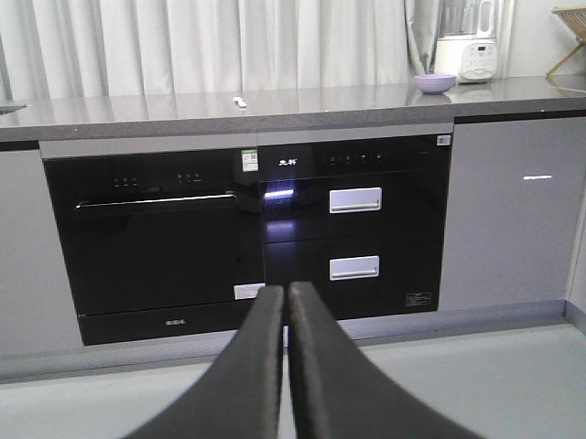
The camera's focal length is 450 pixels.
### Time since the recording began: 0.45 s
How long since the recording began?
0.45 s

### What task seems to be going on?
No clear task is visible.

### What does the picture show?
A kitchen-like counter with glossy black and grey fronts below and a few items on top, seen across a pale grey floor.

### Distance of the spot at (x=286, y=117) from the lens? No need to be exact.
1.3 m

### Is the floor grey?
Yes, pale grey.

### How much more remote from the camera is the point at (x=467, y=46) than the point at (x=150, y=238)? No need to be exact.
0.3 m

